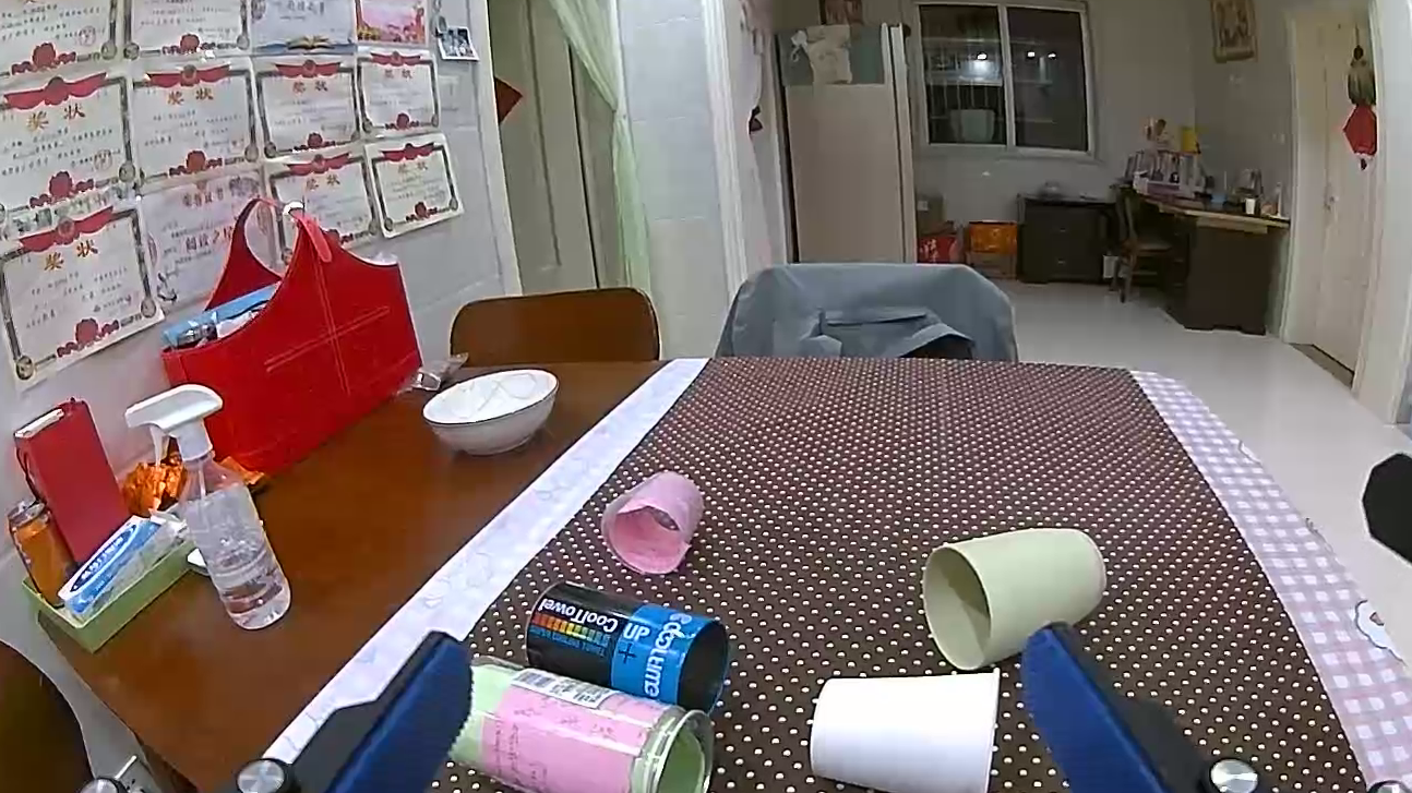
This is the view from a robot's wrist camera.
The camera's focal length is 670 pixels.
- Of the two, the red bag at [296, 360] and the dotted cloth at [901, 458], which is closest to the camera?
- The dotted cloth
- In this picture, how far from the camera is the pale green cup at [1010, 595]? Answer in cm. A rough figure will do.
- 33cm
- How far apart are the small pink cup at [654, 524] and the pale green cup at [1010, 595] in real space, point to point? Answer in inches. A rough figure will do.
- 10in
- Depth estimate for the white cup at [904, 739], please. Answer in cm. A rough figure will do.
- 27cm
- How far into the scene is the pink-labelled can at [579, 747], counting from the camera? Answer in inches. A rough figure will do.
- 11in
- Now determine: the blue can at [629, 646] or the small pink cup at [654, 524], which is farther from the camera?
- The small pink cup
